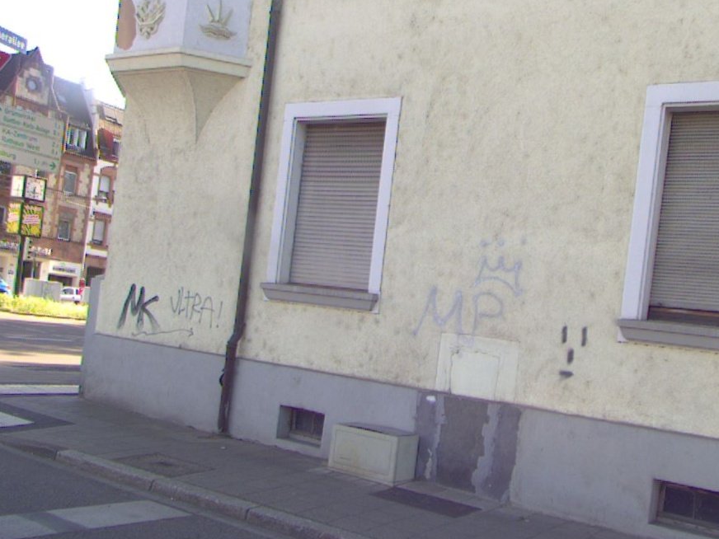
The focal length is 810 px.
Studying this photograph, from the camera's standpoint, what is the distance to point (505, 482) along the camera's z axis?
7026 millimetres

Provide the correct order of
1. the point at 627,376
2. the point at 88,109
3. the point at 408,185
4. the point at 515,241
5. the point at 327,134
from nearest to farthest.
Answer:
the point at 627,376 < the point at 515,241 < the point at 408,185 < the point at 327,134 < the point at 88,109

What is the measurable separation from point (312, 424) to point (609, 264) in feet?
11.9

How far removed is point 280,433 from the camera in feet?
28.5

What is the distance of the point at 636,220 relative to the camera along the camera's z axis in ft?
22.0

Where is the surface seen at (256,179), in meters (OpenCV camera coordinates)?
(-1.11, -0.94, 9.13)

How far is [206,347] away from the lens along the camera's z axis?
375 inches

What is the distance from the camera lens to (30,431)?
28.0ft

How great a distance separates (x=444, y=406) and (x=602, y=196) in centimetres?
232

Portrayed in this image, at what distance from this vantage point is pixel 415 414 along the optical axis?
7.69 meters

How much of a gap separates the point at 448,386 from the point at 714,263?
8.54 ft

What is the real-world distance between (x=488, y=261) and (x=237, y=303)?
3195mm

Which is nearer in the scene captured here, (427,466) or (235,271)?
(427,466)

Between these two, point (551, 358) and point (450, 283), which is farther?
point (450, 283)

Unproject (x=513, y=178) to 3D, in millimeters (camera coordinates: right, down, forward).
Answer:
(1414, -794, 7427)

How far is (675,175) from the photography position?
6.71 meters

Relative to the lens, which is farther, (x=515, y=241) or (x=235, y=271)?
(x=235, y=271)

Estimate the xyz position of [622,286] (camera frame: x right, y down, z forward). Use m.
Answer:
(2.22, 0.13, 6.71)

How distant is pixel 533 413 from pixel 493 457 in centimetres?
55

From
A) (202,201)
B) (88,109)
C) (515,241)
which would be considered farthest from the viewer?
(88,109)

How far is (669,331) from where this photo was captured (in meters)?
6.30

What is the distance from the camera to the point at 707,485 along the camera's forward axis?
605cm

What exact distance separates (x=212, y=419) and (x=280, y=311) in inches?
57.6
